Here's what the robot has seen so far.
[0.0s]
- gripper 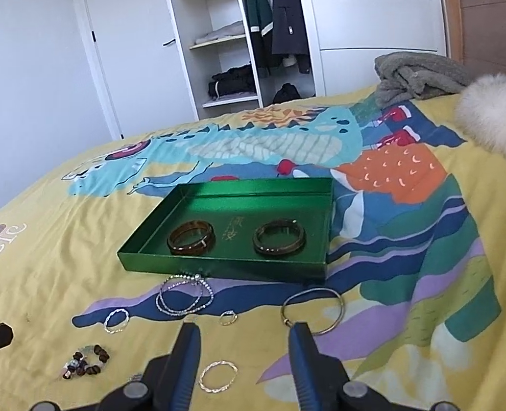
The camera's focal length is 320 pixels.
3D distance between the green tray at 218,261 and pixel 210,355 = 5 inches.
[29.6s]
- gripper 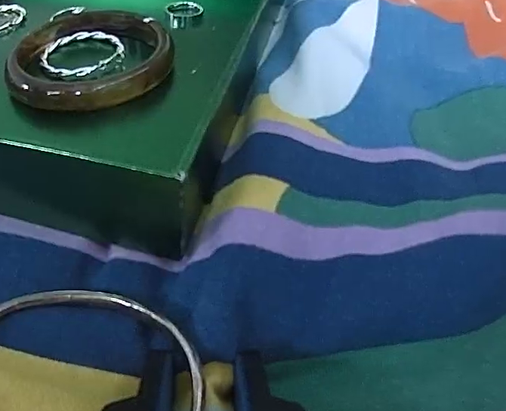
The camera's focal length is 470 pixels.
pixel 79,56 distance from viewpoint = 8 inches.
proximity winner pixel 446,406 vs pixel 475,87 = Pixel 446,406.
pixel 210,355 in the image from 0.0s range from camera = 12 inches.
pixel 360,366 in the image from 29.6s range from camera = 4 inches.
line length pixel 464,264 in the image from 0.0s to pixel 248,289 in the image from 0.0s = 10 inches.
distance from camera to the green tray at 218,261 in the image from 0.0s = 15 inches.
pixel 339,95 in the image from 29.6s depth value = 7 inches.
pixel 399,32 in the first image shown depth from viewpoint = 51 inches.
